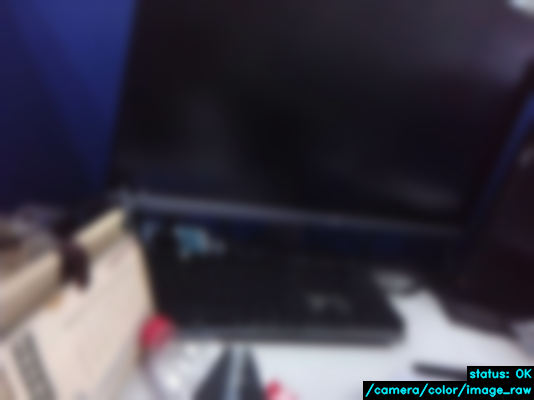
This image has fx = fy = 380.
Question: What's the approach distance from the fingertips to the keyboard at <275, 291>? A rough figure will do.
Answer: 330 mm in the pointing direction.

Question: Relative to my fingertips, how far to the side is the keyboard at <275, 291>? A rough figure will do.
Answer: It's 8 mm to the right.

